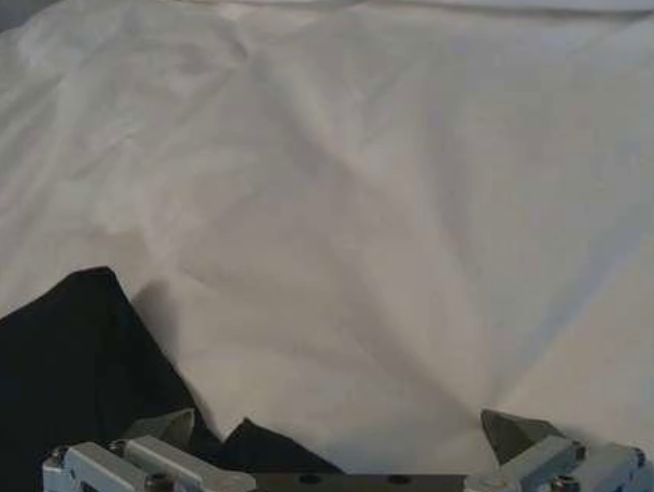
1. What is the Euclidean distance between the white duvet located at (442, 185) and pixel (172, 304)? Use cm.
14.5 cm
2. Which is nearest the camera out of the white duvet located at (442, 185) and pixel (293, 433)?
pixel (293, 433)
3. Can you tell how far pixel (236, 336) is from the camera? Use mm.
269 mm
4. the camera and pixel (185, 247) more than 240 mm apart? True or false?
true
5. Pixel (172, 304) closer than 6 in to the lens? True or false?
false
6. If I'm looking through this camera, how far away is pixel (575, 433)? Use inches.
7.1 in
